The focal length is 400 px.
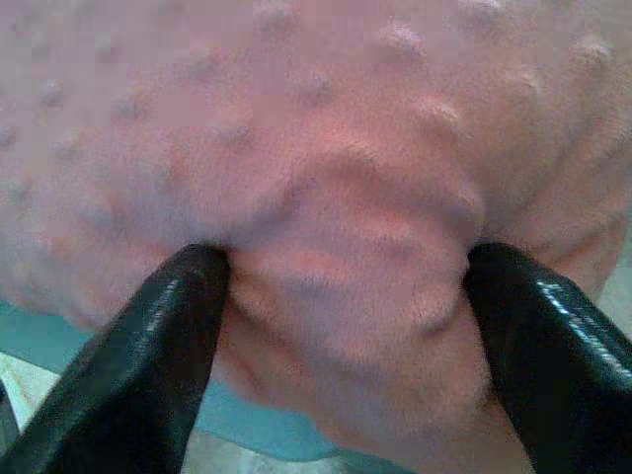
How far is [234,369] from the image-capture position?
0.10 m

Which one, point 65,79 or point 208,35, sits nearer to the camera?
point 208,35

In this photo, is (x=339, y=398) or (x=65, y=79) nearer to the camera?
(x=339, y=398)

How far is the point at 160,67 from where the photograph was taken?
98 mm

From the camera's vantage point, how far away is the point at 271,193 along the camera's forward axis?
82mm

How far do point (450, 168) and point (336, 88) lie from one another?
0.092 ft

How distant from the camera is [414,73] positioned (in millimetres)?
82

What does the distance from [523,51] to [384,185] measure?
0.05 metres

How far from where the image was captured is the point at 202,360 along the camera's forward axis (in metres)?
0.08

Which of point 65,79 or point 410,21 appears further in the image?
point 65,79

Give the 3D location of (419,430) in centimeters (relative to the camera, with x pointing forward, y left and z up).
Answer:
(8.3, -2.1, -4.0)

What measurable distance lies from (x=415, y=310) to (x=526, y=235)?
0.03 m

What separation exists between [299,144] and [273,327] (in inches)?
1.56

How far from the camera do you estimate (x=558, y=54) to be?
90 mm

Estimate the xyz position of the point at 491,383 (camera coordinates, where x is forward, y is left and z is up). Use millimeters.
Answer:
(82, -36, -30)

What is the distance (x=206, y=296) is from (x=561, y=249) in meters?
0.08

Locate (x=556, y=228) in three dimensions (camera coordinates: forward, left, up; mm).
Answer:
(91, -54, 2)

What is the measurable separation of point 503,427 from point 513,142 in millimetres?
57

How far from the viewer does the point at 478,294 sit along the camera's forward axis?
8.7 centimetres

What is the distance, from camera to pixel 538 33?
0.09m

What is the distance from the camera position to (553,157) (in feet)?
0.29
